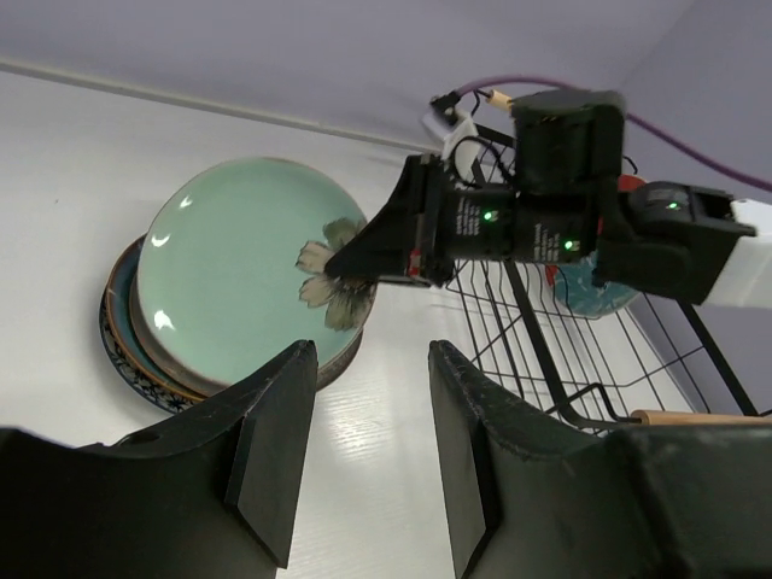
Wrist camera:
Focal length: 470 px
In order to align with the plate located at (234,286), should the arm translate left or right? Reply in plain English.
Looks like left.
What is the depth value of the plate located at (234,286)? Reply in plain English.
40.5cm from the camera.
